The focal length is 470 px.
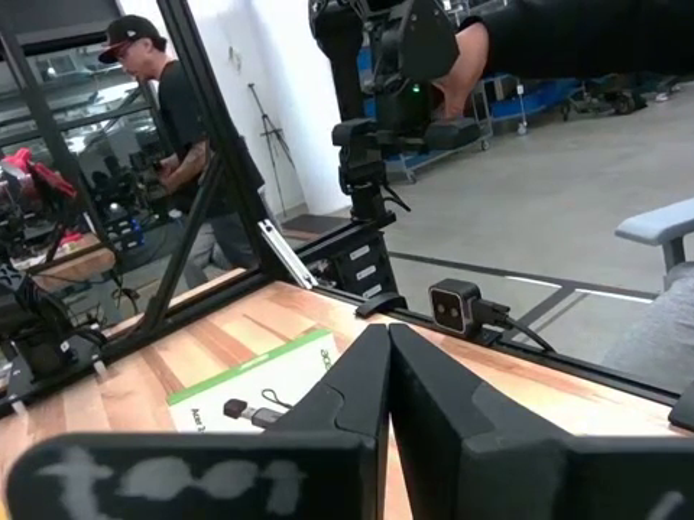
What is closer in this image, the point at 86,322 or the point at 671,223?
the point at 671,223

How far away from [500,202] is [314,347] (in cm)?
312.8

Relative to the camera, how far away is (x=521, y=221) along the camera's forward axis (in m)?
2.810

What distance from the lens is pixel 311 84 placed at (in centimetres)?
374.3

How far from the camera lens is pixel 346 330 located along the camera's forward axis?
0.572 meters

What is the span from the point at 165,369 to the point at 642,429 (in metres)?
0.540

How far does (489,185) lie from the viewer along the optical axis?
3746 mm

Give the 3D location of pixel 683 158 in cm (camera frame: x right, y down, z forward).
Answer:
(217.3, -65.9, 299.8)

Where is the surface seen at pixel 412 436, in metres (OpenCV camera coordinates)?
(0.012, 0.031, 0.082)

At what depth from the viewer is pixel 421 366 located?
0.082m

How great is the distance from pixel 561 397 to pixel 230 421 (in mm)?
246

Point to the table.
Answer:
[77, 266]

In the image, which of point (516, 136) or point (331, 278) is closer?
point (331, 278)

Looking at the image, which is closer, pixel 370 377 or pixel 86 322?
pixel 370 377

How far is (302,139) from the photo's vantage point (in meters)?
3.907

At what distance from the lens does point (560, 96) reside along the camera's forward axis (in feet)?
14.990

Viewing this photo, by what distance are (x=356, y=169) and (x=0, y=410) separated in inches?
26.78

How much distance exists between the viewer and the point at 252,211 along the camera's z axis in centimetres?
78.7
